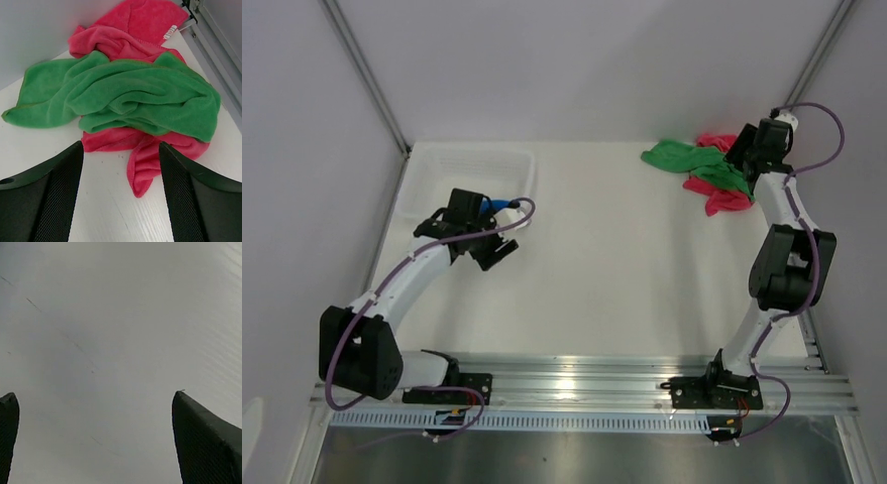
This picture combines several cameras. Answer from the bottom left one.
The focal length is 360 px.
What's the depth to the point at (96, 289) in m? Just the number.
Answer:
0.24
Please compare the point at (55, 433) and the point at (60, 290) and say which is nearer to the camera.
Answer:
point at (60, 290)
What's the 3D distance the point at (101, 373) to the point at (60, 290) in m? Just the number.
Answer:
0.07
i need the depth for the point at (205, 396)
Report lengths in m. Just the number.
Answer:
0.25
